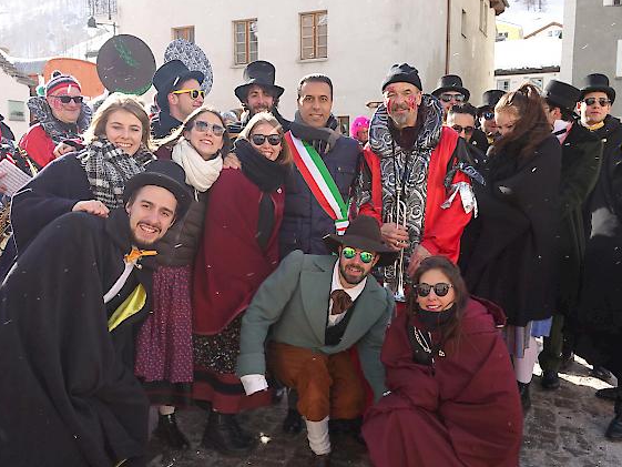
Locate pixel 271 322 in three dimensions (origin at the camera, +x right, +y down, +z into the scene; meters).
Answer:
(-0.23, 0.50, 3.48)

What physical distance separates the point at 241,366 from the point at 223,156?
1.20 meters

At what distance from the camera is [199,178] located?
338 centimetres

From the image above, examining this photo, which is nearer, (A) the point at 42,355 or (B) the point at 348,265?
(A) the point at 42,355

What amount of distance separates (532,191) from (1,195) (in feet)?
11.6

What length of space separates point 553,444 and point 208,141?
9.13 ft

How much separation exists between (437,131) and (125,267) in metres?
1.99

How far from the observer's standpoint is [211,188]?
349 centimetres

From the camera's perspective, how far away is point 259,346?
3.39 metres

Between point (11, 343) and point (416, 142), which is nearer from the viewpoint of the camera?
point (11, 343)

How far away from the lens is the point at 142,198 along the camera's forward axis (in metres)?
2.95

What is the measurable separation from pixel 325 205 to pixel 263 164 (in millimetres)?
508

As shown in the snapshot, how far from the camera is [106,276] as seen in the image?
2.80m

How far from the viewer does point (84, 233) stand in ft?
8.73

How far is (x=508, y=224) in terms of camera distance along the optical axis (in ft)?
13.2

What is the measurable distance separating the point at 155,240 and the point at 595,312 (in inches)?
116

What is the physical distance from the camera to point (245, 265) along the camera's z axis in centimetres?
355

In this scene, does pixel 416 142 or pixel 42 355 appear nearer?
pixel 42 355

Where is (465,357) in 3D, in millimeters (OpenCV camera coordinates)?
(757, 611, 3056)

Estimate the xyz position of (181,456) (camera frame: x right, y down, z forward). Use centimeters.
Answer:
(-77, 132, 363)

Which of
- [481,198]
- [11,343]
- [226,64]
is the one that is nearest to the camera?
[11,343]

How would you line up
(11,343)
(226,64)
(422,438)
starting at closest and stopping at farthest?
1. (11,343)
2. (422,438)
3. (226,64)

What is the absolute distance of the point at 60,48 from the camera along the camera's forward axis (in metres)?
65.3
